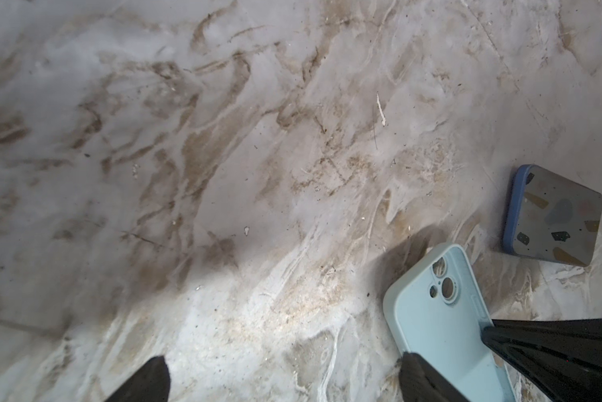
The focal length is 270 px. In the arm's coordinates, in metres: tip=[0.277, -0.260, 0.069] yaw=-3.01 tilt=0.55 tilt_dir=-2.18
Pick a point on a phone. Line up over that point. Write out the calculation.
Phone: at (554, 215)
Where the gripper would land: (241, 309)
Offset right in the picture ≈ 0.275 m
Offset up in the picture ≈ 0.042 m
Picture right, in the arm's axes = (cos(yaw), sin(yaw)) = (cos(-3.01), sin(-3.01)) = (-0.991, -0.131)
Picture up, in the arm's axes = (-sin(yaw), cos(yaw)) = (0.131, -0.991)
Move = offset right · picture right + offset up · picture up = 0.275 · (-0.991, -0.131) + 0.042 · (0.131, -0.991) = (-0.267, -0.078) m
Goal = tip + move = (0.277, -0.260) + (-0.267, -0.078) = (0.010, -0.338) m
Length of the move = √((-0.267)² + (-0.078)²) = 0.278 m
Lined up to begin with (within 0.02 m)? 0.278 ≥ 0.02, so no
